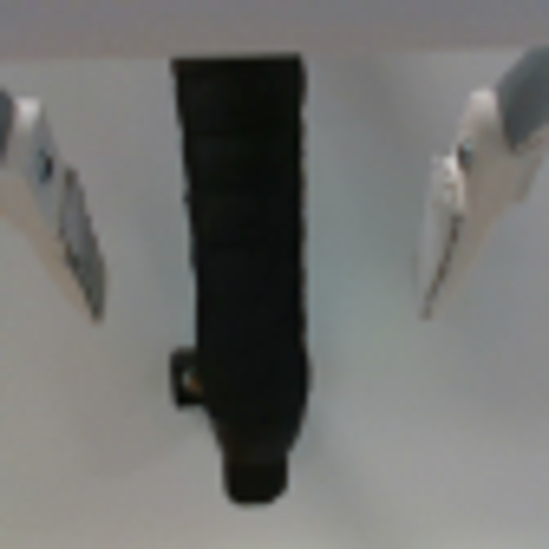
Query: Tell me how far into the scene the door near (x=330, y=133) sits, measured from the camera. Use cm.
Result: 23 cm.
Query: i need the depth for the spot at (x=153, y=310)
Use cm.
Result: 24 cm.
Query: what depth is the spot at (x=264, y=493) at
Use cm.
Result: 19 cm.
Query: Check which of the spot at (x=3, y=264) and the spot at (x=271, y=62) is farther from the camera.
Result: The spot at (x=3, y=264).
Query: Estimate the camera's range to the spot at (x=473, y=473). Use cm.
Result: 27 cm.
